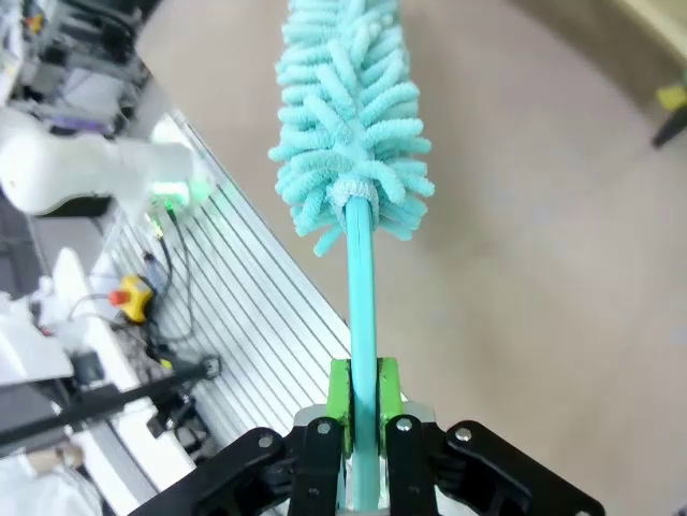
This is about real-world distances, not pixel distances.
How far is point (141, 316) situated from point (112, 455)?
40.3 cm

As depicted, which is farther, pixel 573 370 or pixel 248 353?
pixel 248 353

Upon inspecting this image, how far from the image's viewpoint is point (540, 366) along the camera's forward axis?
362 mm

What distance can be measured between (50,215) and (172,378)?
5.988ft

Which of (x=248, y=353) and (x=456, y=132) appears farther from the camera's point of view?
(x=248, y=353)

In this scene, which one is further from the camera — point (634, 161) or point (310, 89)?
point (634, 161)

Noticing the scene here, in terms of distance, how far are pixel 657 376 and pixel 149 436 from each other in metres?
0.905

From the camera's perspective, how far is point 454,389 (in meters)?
0.405

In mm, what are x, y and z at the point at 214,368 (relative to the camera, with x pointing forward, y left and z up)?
(729, 254, -202)

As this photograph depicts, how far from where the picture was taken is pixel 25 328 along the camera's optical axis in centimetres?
68.2

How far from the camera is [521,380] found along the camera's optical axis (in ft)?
1.220

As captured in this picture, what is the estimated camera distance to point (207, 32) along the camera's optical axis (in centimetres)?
52.8

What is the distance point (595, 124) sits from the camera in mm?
319

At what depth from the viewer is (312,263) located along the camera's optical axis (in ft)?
1.541

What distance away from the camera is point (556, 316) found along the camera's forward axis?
353mm

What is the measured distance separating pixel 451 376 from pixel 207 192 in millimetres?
554

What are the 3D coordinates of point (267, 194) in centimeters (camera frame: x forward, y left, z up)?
(49.2, 9.6, 9.4)
